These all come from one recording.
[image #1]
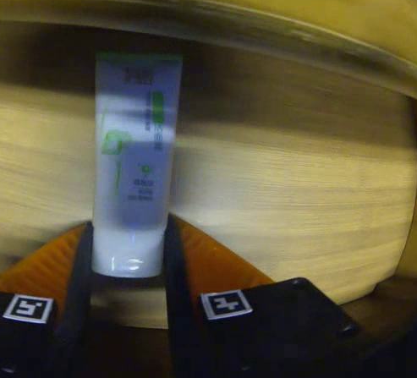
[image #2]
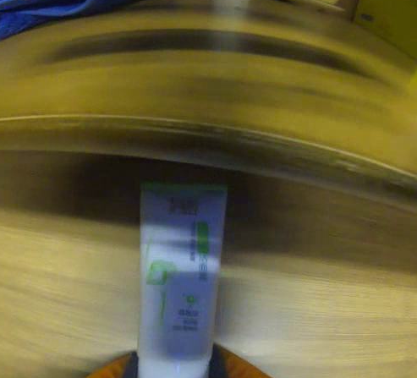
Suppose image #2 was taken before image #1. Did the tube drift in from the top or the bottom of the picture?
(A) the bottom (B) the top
A
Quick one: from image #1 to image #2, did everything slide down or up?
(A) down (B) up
A
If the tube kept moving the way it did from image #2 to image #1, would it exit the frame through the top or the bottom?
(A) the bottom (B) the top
B
